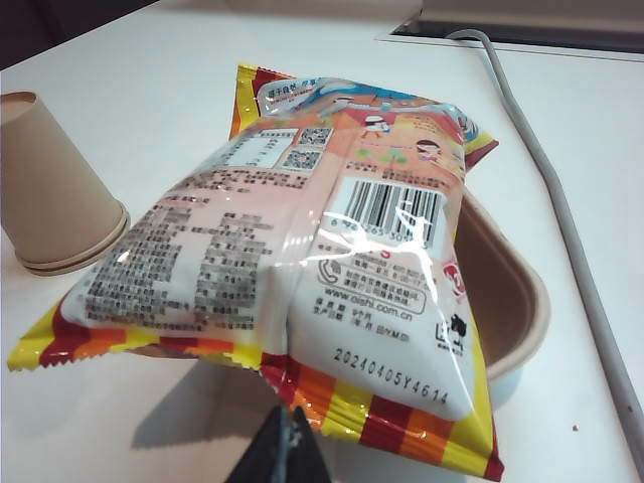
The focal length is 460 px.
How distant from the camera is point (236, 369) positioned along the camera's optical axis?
23.1cm

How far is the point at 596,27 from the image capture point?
486mm

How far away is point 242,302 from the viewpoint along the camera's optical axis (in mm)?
131

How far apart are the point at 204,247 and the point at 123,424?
5.21 inches

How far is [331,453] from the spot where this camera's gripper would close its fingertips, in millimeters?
112

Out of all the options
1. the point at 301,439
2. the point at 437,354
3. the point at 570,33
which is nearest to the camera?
the point at 301,439

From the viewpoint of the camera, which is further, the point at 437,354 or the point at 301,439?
the point at 437,354

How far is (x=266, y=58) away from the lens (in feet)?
1.786

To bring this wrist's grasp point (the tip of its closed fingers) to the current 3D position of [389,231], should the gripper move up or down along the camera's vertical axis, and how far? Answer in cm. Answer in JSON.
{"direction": "up", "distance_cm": 4.0}

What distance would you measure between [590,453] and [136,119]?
467 mm

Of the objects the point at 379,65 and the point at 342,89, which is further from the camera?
the point at 379,65

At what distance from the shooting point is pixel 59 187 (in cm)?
28.3

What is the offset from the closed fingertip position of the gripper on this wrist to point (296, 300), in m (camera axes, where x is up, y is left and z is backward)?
(0.020, 0.000, -0.032)

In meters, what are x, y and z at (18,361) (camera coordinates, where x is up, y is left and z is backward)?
(-0.035, 0.090, -0.133)

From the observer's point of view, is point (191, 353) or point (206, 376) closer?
point (191, 353)

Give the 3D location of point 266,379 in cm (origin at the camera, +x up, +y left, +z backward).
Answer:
(-4.0, 1.8, -13.0)

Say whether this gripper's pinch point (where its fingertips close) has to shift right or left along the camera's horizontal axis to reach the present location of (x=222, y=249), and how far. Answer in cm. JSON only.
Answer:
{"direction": "left", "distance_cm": 2.2}

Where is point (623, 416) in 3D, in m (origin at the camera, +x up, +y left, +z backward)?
(-0.072, -0.121, -0.187)

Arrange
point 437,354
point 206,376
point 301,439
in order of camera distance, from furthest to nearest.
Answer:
point 206,376, point 437,354, point 301,439

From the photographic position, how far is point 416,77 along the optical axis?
17.67 inches

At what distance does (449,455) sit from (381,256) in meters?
0.056

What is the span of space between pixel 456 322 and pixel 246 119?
173mm

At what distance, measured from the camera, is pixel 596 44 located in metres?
0.450

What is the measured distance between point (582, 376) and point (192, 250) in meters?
0.176

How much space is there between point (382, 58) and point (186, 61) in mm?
253

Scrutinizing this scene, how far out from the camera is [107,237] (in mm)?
315

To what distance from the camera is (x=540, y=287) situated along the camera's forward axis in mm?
180
